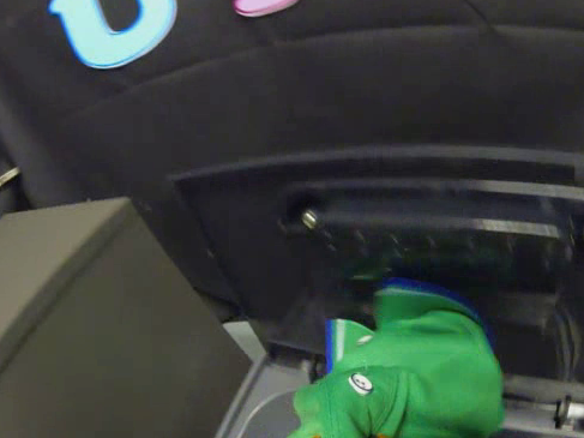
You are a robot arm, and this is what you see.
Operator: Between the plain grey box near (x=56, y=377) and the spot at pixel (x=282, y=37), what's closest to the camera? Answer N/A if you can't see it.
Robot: The plain grey box near (x=56, y=377).
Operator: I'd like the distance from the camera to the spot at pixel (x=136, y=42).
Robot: ~65.2cm.
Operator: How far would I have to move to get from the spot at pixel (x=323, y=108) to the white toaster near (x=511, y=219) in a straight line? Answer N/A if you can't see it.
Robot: N/A
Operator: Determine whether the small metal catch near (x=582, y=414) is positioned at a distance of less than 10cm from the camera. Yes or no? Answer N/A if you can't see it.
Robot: No.
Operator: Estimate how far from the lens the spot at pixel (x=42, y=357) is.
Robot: ~21.8cm.
